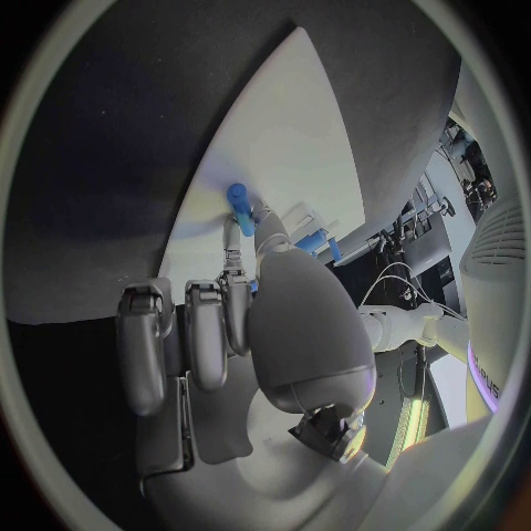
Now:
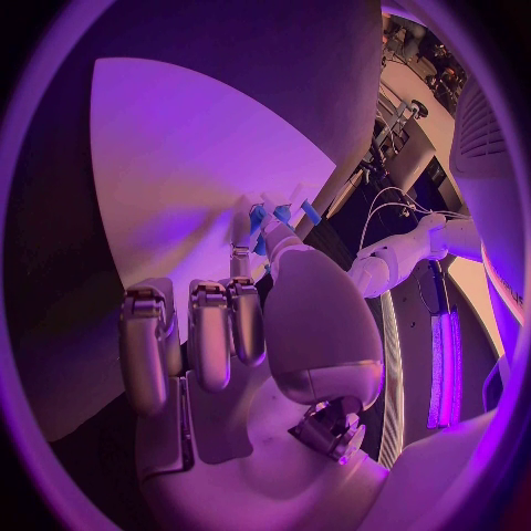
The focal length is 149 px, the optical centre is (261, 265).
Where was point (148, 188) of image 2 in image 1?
[260, 144]
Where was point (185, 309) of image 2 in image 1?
[202, 272]
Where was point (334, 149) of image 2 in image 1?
[370, 207]
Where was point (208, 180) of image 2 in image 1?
[293, 173]
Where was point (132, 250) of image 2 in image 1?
[211, 182]
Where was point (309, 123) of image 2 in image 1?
[366, 176]
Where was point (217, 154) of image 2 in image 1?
[309, 158]
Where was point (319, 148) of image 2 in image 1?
[362, 200]
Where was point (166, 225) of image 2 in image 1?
[248, 183]
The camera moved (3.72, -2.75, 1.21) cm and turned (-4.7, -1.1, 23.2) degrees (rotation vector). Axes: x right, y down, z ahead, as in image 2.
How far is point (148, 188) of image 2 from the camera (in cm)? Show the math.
Same point in image 1: (260, 144)
Lens distortion: too large to triangulate
Depth by eye ≈ 6.3 cm
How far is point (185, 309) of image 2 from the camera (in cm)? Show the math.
Same point in image 1: (202, 272)
Lens distortion: too large to triangulate
Depth by eye ≈ 20.0 cm
